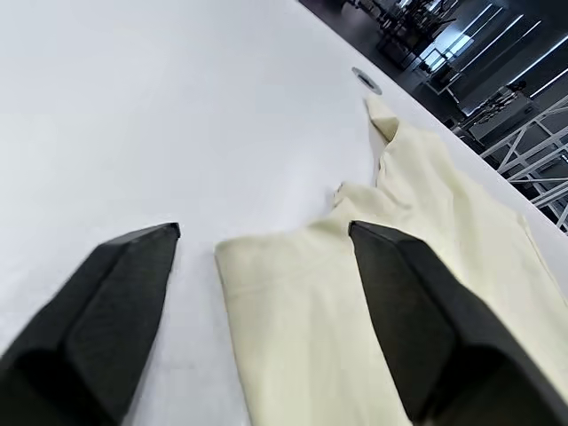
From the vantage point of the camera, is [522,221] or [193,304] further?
[522,221]

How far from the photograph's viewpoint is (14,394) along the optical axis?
0.144 feet

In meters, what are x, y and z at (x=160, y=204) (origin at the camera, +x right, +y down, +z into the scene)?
(-0.054, -0.009, 0.117)

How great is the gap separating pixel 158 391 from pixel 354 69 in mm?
475

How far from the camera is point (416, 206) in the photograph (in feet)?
0.870

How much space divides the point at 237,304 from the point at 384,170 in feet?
0.738

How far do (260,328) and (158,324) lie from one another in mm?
38

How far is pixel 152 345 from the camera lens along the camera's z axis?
0.286 ft

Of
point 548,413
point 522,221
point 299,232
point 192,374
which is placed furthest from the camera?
point 522,221

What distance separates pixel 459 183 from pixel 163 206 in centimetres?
37.9

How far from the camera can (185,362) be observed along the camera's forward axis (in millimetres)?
90

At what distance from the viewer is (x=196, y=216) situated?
4.86 inches

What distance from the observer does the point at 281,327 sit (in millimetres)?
112

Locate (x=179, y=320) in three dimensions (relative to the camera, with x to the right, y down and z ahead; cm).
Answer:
(-3.7, 3.4, 9.6)

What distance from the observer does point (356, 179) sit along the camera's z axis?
9.36 inches

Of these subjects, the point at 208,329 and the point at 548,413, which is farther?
the point at 208,329

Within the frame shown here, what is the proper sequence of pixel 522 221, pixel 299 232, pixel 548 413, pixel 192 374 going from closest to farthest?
pixel 548 413, pixel 192 374, pixel 299 232, pixel 522 221

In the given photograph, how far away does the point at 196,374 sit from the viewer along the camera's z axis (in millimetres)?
90

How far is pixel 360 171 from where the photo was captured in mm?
251

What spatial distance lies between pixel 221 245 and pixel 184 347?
43 mm

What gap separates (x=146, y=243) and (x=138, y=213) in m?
0.039

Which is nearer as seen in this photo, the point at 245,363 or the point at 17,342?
the point at 17,342

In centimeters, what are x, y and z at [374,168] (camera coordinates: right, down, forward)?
(9.3, -5.8, 27.3)
